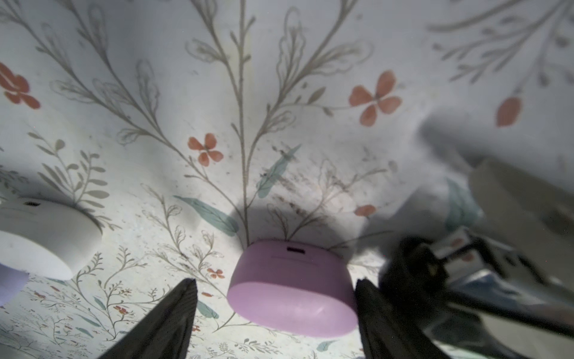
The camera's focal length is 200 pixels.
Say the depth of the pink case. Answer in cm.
8.3

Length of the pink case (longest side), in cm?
5.4

